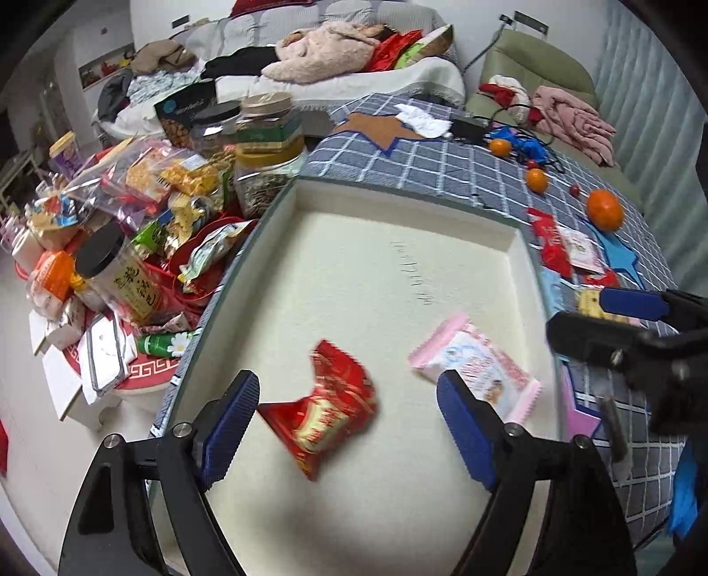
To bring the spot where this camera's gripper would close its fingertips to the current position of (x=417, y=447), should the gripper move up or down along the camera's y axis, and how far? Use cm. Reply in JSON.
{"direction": "down", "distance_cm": 4.6}

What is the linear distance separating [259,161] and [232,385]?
1.095 feet

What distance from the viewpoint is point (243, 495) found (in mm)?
113

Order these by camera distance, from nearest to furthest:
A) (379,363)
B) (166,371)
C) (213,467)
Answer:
(213,467)
(379,363)
(166,371)

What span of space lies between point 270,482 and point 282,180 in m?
0.37

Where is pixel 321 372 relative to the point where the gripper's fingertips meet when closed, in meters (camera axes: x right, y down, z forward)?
(-0.012, -0.001, -0.002)

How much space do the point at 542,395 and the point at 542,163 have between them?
444mm

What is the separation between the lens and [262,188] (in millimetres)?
360

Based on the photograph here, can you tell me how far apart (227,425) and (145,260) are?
47.0 centimetres

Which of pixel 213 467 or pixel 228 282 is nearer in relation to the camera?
pixel 213 467

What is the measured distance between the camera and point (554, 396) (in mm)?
121

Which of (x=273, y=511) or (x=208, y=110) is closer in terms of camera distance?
(x=273, y=511)

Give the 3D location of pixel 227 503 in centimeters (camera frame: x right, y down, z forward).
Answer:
(-6.7, 11.1, 10.9)

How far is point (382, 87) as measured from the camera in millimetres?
851

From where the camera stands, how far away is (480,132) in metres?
0.35

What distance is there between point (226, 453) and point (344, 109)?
2.078 ft

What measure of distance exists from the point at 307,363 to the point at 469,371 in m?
0.09

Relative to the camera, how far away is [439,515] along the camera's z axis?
11.1 centimetres

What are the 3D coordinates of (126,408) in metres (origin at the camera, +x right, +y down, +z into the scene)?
(-0.393, 0.188, 0.336)

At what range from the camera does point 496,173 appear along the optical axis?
31.4cm

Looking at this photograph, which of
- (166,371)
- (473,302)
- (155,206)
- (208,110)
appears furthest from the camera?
(208,110)

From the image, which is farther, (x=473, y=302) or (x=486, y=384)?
(x=473, y=302)

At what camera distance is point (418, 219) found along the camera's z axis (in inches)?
8.76

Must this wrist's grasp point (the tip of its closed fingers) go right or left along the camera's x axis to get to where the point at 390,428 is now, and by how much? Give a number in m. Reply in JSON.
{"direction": "right", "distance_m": 0.024}

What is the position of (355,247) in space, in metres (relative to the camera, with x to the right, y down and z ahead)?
(0.006, -0.044, 0.211)

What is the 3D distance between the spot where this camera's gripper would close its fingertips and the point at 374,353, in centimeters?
3.7

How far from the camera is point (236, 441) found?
8.2cm
